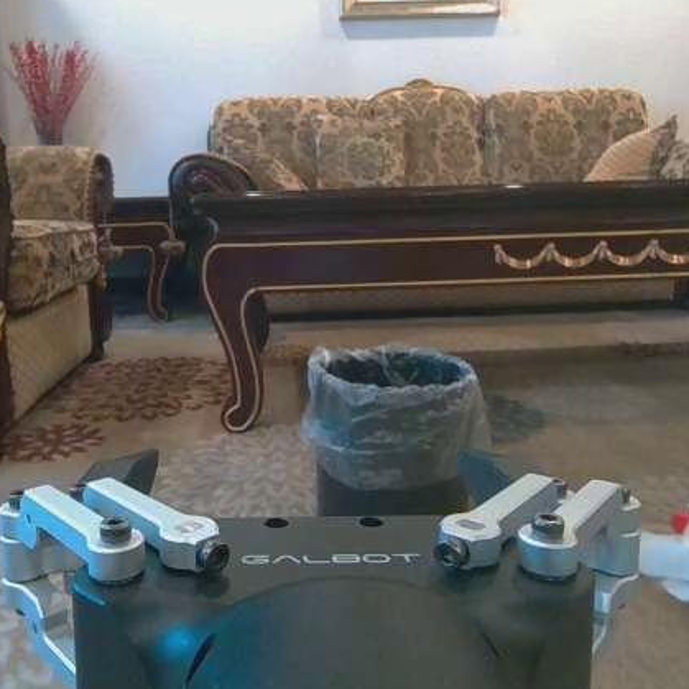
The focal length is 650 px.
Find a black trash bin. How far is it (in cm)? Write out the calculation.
Position in the image: (395, 411)
Edge pixels: (303, 432), (487, 428)
Size in the image = √((487 − 303)² + (432 − 428)²) = 184 px
Actual size ≈ 24.6 cm
Depth = focal length × actual size ÷ size in the image = 650 × 24.6 ÷ 184 = 86.9 cm
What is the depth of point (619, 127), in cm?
300.6
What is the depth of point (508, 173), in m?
3.024
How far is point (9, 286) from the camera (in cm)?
134.3
